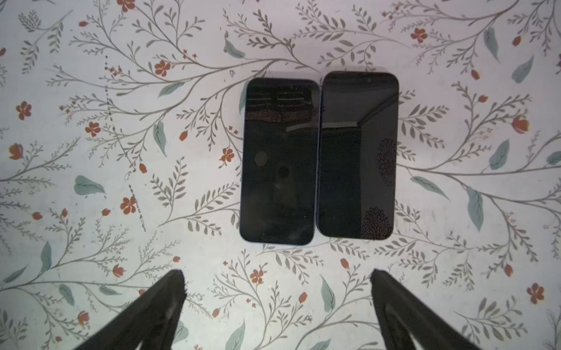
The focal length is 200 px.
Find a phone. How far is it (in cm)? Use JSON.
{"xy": [277, 206], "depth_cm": 18.8}
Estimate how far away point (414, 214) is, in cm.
19.2
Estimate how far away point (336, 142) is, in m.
0.189
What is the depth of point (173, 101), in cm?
20.0
